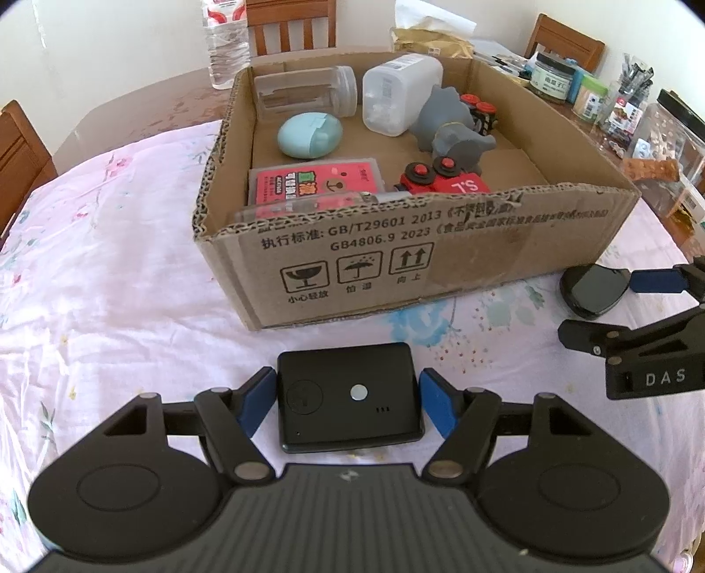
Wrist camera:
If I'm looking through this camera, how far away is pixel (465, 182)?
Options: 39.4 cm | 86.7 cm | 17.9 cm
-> 17.9 cm
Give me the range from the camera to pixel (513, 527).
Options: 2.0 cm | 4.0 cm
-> 4.0 cm
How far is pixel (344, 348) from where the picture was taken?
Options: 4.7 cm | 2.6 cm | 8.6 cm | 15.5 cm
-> 15.5 cm
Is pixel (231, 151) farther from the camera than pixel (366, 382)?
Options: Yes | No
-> Yes
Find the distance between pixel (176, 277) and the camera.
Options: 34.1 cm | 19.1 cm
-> 19.1 cm
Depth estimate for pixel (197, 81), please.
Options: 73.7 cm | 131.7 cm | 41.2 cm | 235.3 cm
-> 41.2 cm
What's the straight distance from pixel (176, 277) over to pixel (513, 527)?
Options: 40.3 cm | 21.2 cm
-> 21.2 cm
